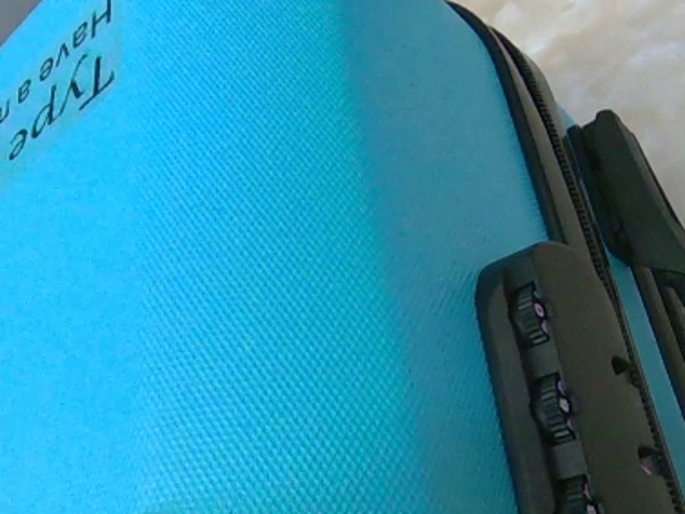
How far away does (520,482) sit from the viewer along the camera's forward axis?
10.1cm

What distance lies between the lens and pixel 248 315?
0.335ft

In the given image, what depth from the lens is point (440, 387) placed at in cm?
10.2

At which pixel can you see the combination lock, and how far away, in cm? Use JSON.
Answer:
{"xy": [571, 453], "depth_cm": 10.2}

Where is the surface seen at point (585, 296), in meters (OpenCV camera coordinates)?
(0.042, 0.007, 0.122)

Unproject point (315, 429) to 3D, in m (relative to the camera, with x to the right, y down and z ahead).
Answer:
(-0.004, 0.023, 0.093)

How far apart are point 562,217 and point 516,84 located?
3.7 cm

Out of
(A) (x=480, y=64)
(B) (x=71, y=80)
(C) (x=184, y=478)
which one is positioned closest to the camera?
(C) (x=184, y=478)

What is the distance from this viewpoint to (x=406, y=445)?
93 mm

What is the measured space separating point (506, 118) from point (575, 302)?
0.06 meters

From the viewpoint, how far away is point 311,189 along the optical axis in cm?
11.2

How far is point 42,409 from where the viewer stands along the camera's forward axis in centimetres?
11.9

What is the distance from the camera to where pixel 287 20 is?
0.13 metres

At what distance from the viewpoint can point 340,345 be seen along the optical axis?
9.9cm

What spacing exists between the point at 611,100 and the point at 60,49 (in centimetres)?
22.6

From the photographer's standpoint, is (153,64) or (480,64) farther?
(480,64)

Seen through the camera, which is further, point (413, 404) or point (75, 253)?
point (75, 253)

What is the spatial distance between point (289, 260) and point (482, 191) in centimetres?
5.1
